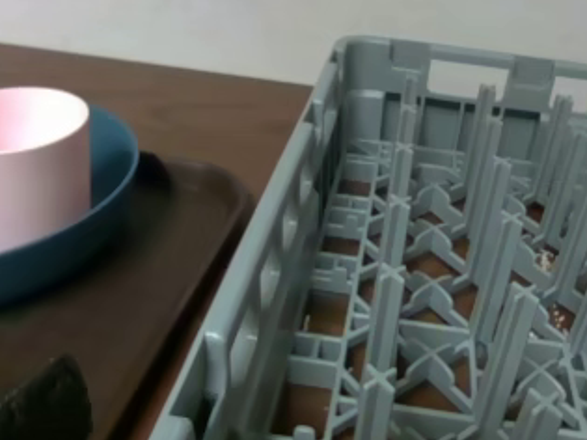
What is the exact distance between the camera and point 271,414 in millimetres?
273

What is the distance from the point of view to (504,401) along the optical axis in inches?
10.08

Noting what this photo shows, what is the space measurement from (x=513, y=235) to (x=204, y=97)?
0.373 meters

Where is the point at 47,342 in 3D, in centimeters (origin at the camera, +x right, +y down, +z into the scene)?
(-12.2, 6.1, 32.7)

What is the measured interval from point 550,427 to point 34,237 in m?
0.275

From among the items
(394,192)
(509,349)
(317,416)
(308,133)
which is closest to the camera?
(509,349)

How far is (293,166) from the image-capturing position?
284mm

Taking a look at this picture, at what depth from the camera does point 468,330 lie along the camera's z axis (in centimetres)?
31.3

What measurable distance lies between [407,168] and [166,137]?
9.34 inches

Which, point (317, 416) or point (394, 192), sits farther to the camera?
point (394, 192)

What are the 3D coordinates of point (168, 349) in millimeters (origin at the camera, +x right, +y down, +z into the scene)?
(-63, 66, 326)

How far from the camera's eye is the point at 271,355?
0.267 metres

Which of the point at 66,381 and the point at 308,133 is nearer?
the point at 66,381

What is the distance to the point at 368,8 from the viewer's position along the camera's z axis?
55.2 cm

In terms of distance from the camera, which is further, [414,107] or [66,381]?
[414,107]

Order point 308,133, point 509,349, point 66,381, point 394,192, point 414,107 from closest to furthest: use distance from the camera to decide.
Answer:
point 66,381 → point 509,349 → point 308,133 → point 394,192 → point 414,107

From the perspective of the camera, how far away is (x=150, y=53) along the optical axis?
24.87 inches

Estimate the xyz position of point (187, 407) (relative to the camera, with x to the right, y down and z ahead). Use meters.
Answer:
(-0.030, 0.054, 0.183)

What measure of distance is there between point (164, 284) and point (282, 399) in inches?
4.27

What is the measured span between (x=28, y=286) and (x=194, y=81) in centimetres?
32.5

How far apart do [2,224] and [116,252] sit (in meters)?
0.068

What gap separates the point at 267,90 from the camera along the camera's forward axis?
1.962 feet

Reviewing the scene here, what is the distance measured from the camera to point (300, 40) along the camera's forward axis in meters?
0.585
